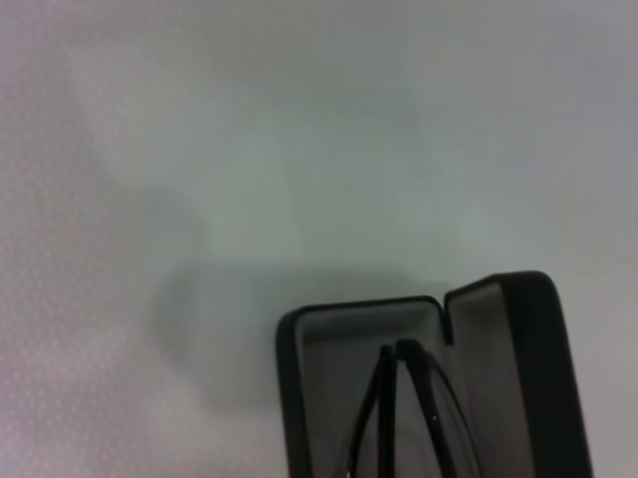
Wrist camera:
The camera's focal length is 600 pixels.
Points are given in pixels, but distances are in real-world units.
A straight line from point (604, 170) to point (578, 84) would be 5.5 centimetres long.
Comparing how far point (131, 429) and point (604, 170) are from the camera, the nearer is point (131, 429).
The picture puts point (591, 107) at a depth of 37.5 centimetres.
The depth at point (285, 156) is 25.7 centimetres.
The depth at point (578, 84) is 37.2 centimetres.
The segment joining point (131, 429) and point (591, 107) has a length of 32.0 centimetres.
As the crow flies, point (25, 423) to point (285, 156) is 13.8 centimetres.
